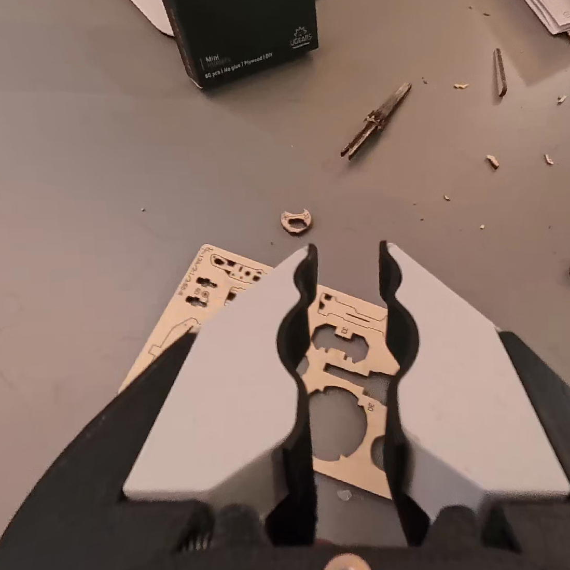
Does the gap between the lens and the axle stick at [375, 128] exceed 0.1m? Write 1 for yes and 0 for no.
1
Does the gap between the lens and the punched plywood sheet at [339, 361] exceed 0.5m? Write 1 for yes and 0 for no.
0
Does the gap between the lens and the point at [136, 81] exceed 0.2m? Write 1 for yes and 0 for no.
1
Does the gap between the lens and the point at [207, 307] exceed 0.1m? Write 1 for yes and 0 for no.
1
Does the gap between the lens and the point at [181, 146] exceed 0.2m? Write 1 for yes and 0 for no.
1
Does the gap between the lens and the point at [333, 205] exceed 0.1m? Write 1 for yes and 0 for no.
1
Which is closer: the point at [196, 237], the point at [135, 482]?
I'd say the point at [135, 482].
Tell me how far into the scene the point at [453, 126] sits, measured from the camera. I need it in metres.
Estimated at 0.286m.
